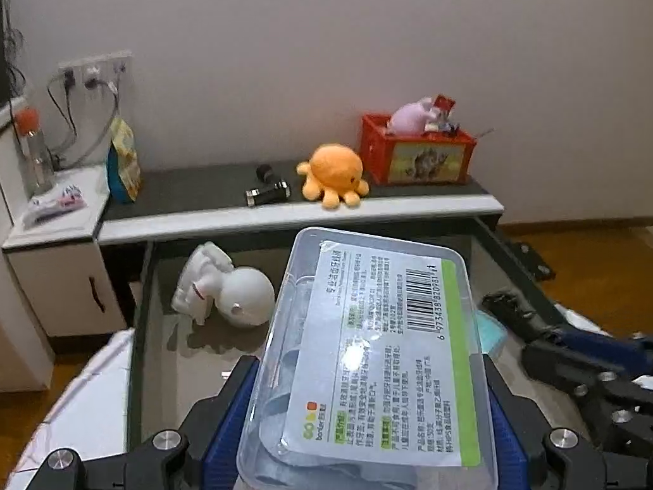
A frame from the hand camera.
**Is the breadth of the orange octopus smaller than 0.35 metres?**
yes

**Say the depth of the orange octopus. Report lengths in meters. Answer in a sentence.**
The image puts the orange octopus at a depth of 1.02 metres.

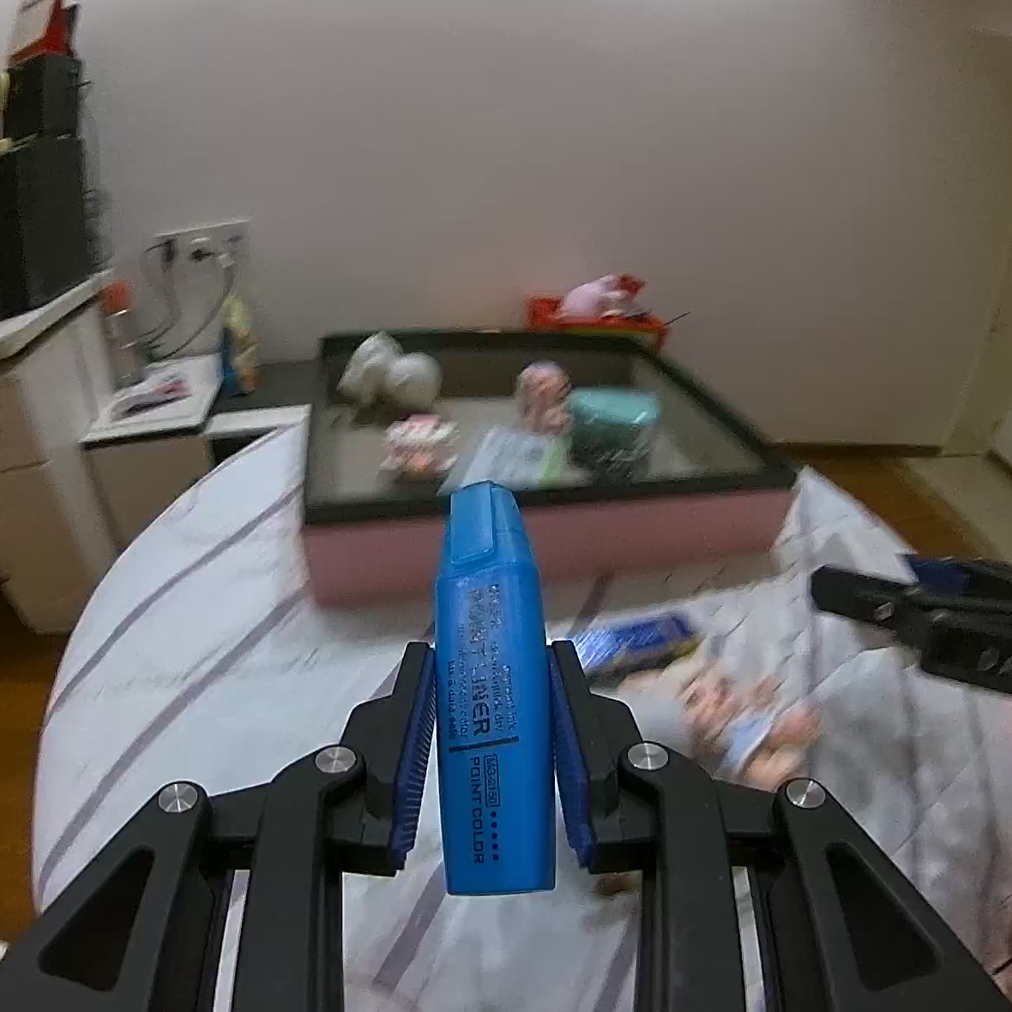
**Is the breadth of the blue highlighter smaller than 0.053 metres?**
yes

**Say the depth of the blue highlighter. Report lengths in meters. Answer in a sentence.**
The image puts the blue highlighter at a depth of 0.10 metres.

